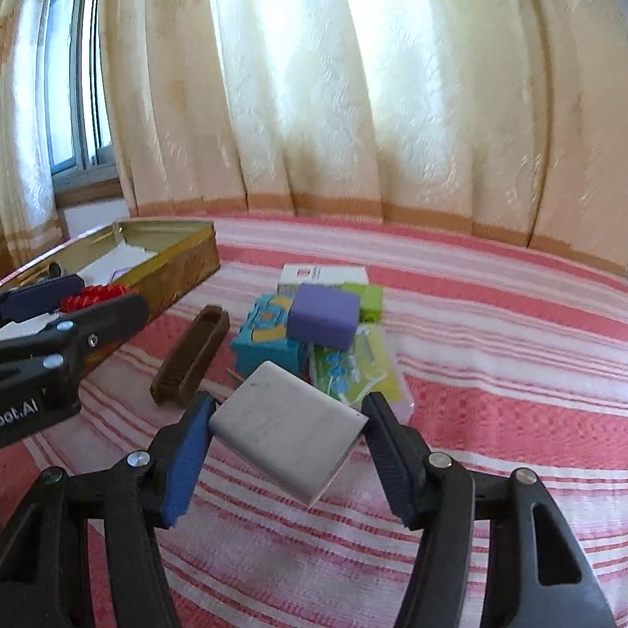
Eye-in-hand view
the purple cube width	38 mm
distance camera to the purple cube	172 mm
